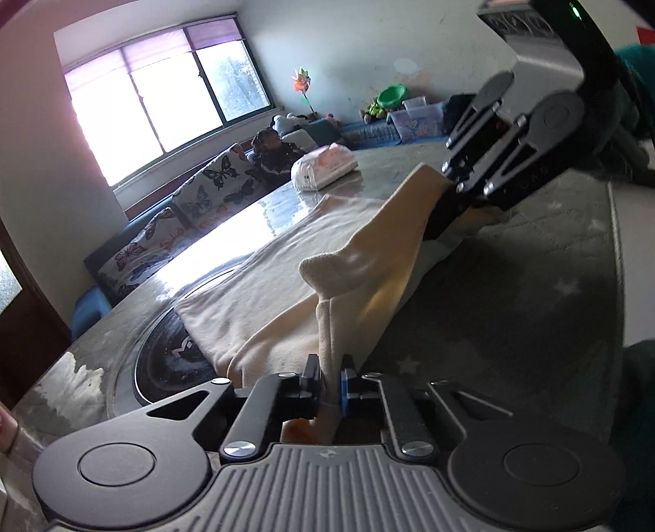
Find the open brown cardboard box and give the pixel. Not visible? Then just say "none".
none
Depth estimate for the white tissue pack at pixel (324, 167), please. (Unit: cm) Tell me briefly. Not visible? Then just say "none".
Close to 57.5 centimeters.
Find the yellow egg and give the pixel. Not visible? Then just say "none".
none
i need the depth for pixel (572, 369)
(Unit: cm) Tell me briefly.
The camera is 13.0 centimeters from pixel (572, 369).
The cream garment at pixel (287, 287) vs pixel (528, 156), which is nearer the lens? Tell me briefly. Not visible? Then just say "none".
Pixel (528, 156) is closest.
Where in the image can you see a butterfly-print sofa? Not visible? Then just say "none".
(197, 205)
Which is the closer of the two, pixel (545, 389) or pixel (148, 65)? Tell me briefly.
Pixel (545, 389), by the look of it.
